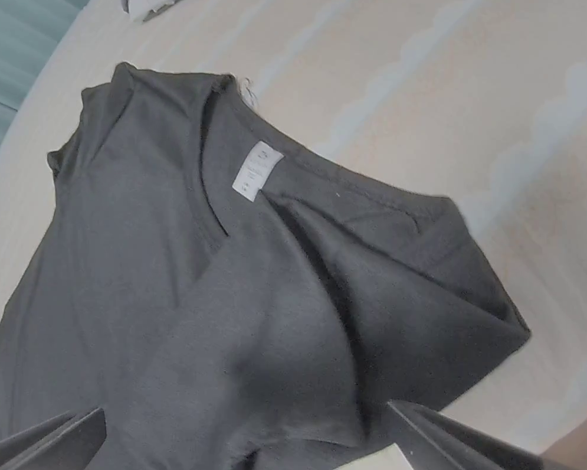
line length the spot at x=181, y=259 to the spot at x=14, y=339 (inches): 12.9
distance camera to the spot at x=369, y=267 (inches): 4.9
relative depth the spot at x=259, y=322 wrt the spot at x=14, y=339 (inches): -5.5
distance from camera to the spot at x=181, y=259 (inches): 7.0
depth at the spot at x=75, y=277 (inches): 9.3
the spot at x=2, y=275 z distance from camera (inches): 15.7
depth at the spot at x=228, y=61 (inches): 8.7
